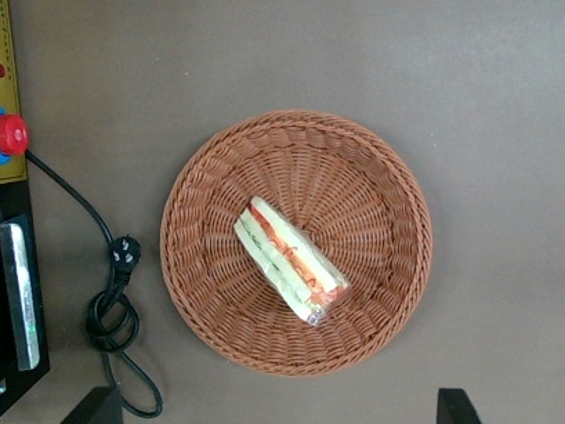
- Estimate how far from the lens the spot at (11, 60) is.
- 593 mm or so.
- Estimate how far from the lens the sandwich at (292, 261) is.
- 535 mm or so.
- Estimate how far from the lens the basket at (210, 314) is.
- 609 mm or so.
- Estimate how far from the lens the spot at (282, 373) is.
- 597 mm or so.
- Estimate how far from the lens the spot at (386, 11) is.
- 588 mm or so.
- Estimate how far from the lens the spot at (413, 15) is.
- 587 mm or so.
